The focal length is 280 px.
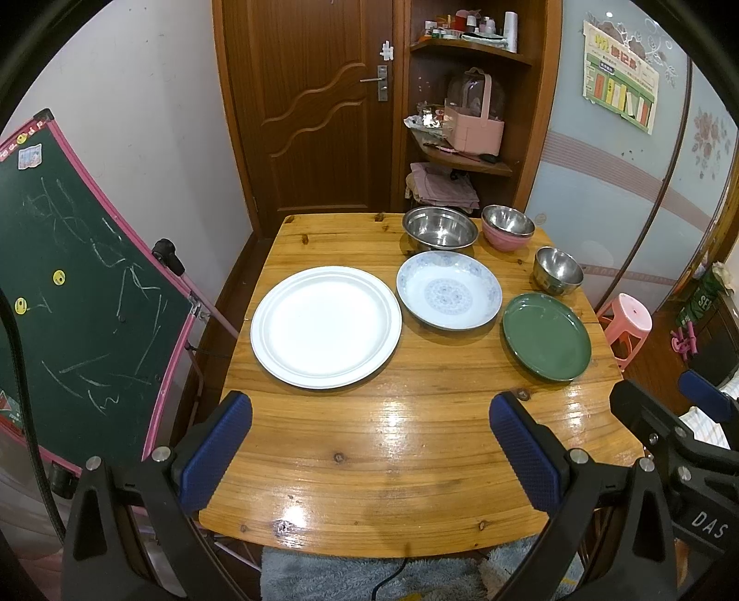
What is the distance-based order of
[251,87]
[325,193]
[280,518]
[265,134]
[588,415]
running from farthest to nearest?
[325,193]
[265,134]
[251,87]
[588,415]
[280,518]

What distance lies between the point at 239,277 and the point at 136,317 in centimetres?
106.1

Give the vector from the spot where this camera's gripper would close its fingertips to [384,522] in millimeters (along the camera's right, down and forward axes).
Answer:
(19, 199, 127)

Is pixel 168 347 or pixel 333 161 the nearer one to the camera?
pixel 168 347

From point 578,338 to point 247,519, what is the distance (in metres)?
0.565

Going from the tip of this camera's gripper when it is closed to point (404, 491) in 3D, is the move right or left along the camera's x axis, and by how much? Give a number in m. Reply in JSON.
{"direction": "right", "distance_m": 0.043}

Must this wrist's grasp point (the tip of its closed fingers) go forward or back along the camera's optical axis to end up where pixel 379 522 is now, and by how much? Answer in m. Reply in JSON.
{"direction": "forward", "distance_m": 0.127}

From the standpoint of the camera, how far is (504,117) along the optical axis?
0.740 m

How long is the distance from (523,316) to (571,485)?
43.0 cm

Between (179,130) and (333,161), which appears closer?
(179,130)

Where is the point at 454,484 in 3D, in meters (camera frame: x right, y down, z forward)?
(0.103, 0.202, 0.282)

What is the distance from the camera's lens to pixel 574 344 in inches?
15.29

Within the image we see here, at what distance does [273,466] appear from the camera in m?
0.299

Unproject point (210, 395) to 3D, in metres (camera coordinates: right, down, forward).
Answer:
(-0.667, 0.343, 1.043)

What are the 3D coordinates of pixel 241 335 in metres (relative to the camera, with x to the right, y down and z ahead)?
(-0.203, 0.035, 0.427)

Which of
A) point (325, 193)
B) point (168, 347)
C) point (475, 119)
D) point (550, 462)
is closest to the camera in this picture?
point (550, 462)

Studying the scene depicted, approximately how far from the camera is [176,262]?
56.7 cm

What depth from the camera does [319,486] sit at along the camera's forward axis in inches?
11.27

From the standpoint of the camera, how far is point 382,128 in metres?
1.204

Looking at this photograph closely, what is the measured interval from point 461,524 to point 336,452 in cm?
17.6

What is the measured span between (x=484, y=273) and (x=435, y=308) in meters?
0.120

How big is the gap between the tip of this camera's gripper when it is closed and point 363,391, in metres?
0.245

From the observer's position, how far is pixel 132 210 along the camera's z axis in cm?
63.8

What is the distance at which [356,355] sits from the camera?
39.9cm

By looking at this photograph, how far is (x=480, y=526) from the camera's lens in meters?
0.244

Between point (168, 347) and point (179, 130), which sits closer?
point (168, 347)

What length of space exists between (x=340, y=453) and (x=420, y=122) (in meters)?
1.276
